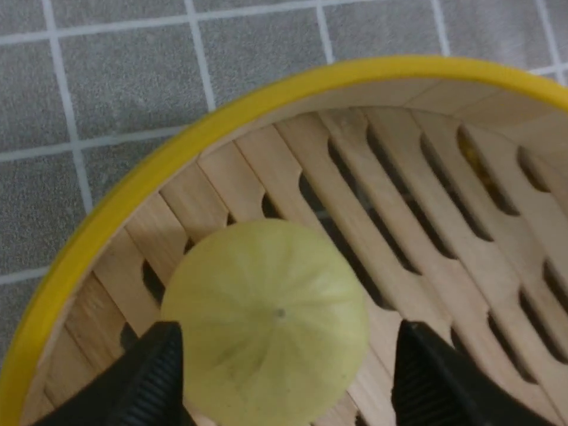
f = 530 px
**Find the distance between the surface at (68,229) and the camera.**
Somewhere near 7.4 inches.

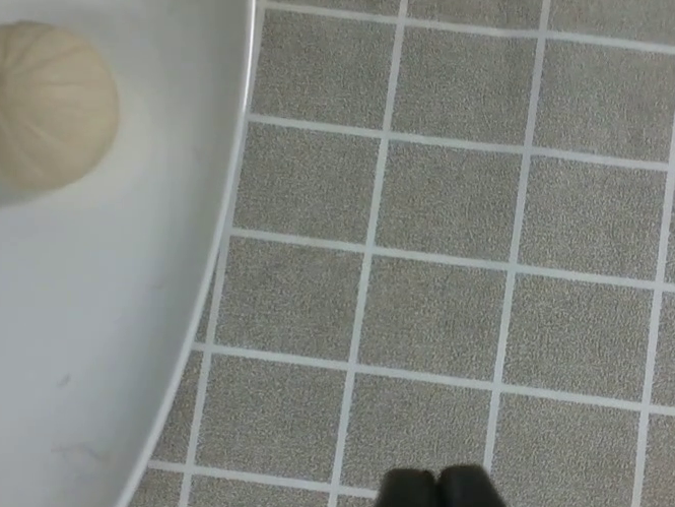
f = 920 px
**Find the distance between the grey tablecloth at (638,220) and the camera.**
Somewhere near 12.0 inches.

